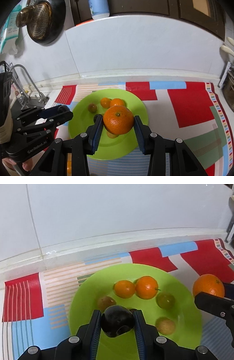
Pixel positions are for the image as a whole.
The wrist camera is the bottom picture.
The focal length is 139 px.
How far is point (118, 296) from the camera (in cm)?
23.3
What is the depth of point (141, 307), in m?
0.230
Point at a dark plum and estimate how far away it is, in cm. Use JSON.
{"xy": [117, 321], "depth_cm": 10.3}
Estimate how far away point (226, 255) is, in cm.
39.4
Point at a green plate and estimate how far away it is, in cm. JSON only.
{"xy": [186, 328], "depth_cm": 19.3}
